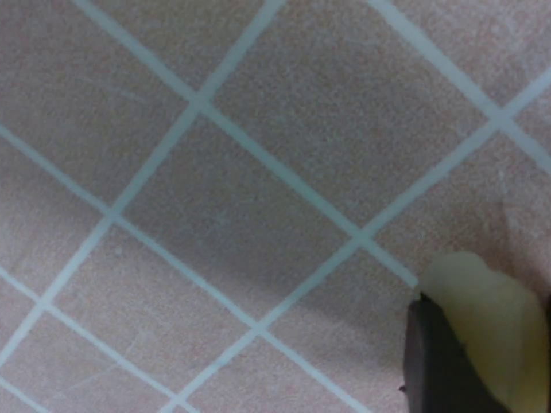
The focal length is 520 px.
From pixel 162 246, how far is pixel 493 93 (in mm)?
87

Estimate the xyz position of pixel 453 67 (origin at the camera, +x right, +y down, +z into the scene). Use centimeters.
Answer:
(3.6, -2.8, 10.5)

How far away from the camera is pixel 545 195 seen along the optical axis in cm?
11.2

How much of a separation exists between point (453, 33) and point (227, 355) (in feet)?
0.335

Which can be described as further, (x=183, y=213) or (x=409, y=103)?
(x=183, y=213)

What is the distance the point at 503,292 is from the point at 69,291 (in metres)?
0.116

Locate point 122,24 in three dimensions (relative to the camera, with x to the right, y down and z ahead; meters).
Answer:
(-0.033, -0.040, 0.115)

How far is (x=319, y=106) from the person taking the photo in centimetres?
11.4

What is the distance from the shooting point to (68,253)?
0.474 feet

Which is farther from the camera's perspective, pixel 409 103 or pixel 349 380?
pixel 349 380

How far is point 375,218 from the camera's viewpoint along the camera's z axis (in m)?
0.122

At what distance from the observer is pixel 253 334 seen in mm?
143

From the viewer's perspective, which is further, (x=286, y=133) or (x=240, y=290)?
(x=240, y=290)

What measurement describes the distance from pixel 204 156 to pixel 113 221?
3.2 centimetres

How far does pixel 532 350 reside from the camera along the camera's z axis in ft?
0.378

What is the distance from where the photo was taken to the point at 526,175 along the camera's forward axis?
11.1cm

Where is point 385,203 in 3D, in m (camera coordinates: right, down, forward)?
(0.025, -0.001, 0.120)

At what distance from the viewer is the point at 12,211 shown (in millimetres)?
142

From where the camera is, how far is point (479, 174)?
0.112 metres

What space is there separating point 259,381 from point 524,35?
0.111 m
